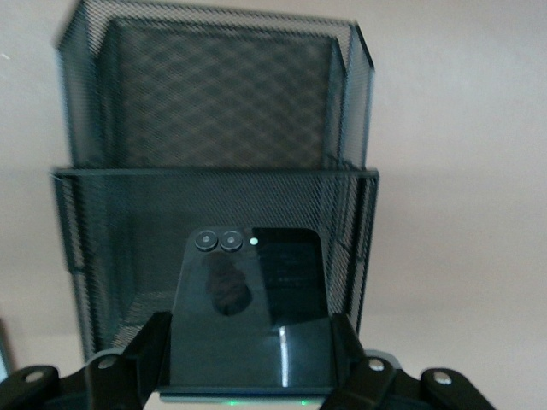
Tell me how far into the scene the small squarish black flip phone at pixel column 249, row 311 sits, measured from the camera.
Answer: About 5.5 inches.
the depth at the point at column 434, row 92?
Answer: The camera is 16.6 inches from the point at column 434, row 92.
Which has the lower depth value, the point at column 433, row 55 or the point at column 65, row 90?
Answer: That would be the point at column 65, row 90.
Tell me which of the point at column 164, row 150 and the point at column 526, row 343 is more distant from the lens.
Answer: The point at column 526, row 343 is the more distant one.
